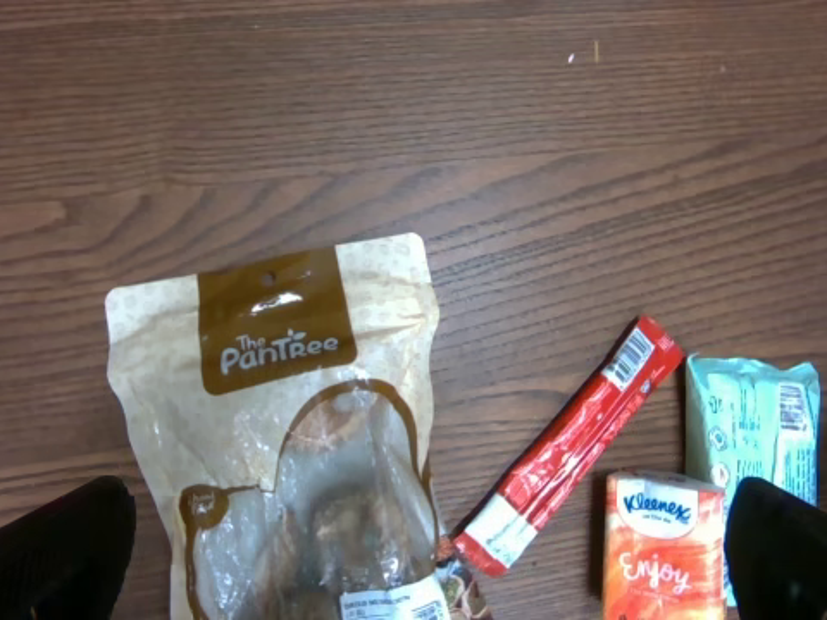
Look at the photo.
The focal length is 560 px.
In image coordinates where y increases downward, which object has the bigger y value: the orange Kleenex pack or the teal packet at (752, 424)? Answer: The orange Kleenex pack.
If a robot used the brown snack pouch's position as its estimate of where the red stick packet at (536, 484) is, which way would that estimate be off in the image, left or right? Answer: Left.
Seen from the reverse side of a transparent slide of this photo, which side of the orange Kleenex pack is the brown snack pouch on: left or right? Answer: Right.
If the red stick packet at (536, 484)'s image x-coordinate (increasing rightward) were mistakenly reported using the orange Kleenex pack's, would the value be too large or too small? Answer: Too large.
